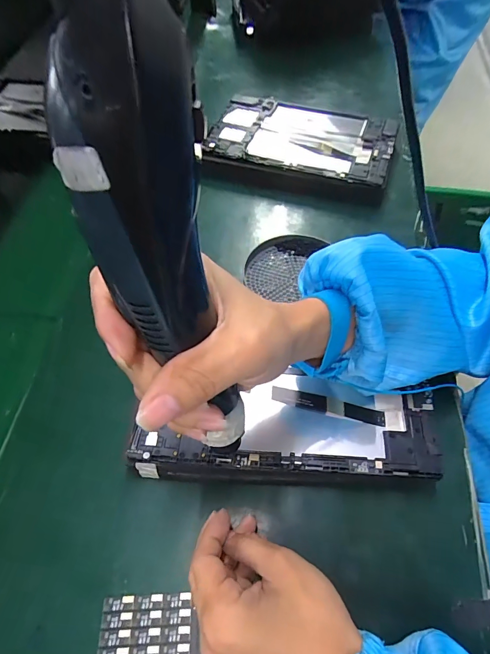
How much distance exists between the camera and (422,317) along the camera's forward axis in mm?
258

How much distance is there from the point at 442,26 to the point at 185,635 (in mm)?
1309

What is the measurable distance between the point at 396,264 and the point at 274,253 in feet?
0.65

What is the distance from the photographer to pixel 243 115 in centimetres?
56.6

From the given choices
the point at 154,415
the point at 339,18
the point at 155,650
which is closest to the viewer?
the point at 154,415

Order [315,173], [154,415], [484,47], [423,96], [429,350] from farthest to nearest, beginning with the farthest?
[484,47] → [423,96] → [315,173] → [429,350] → [154,415]

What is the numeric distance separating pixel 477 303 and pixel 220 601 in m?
0.28

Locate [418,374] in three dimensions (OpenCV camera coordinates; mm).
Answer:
(136, 41, 272)

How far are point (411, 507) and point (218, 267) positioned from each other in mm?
241

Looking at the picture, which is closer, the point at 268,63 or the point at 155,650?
the point at 155,650

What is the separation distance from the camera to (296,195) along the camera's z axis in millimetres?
498

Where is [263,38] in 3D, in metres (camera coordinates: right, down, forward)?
(0.035, -0.451, 0.716)

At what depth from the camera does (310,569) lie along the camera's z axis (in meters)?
0.18

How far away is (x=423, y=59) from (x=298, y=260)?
92.2cm

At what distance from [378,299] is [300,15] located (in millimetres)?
637

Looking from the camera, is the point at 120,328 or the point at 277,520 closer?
the point at 120,328

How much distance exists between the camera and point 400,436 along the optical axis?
0.27m

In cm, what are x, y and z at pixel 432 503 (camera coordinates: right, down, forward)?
(15.9, 15.2, 27.0)

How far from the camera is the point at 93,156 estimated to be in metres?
0.11

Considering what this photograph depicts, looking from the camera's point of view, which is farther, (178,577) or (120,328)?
(178,577)

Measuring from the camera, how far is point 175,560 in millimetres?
239

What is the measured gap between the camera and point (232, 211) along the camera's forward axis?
1.596 ft

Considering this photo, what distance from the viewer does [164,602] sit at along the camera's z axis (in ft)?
0.72
